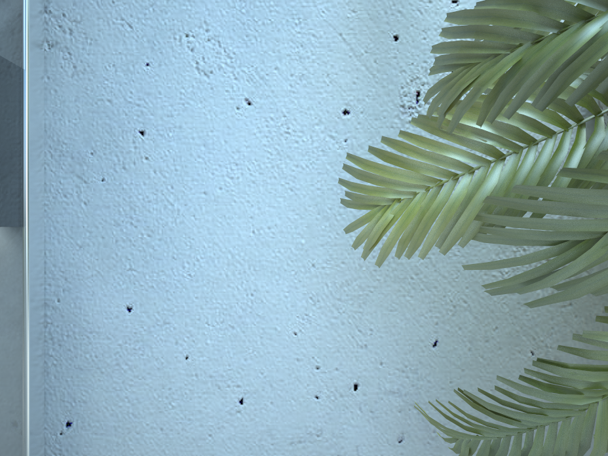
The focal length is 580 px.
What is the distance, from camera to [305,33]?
98cm

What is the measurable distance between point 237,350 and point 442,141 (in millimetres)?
494

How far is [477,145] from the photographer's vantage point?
561mm

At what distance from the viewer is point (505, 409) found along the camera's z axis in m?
0.64

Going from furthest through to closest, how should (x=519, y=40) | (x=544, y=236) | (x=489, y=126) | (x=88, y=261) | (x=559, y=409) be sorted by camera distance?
(x=88, y=261) > (x=559, y=409) > (x=489, y=126) > (x=544, y=236) > (x=519, y=40)

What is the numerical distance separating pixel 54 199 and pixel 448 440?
0.73 meters

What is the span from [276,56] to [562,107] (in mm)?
559

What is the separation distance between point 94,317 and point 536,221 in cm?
74

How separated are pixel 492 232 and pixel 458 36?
19cm

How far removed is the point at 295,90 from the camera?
98 centimetres

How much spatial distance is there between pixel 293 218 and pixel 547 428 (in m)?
0.56

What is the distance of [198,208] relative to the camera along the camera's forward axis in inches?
38.5

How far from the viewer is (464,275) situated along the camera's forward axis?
3.22 feet

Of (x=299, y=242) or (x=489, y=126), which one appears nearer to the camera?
(x=489, y=126)

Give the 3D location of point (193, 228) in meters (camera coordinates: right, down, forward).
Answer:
(-0.19, 0.00, 0.98)

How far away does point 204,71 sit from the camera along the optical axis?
98cm

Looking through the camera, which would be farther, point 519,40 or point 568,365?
point 568,365

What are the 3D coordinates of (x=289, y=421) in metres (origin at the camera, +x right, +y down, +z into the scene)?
(-0.02, 0.33, 0.98)

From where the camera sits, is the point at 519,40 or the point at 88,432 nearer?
the point at 519,40

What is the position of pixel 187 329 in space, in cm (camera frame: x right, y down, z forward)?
(-20, 17, 98)

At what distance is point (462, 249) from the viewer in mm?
982

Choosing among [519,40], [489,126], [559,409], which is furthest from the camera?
[559,409]

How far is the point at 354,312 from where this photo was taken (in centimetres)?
98
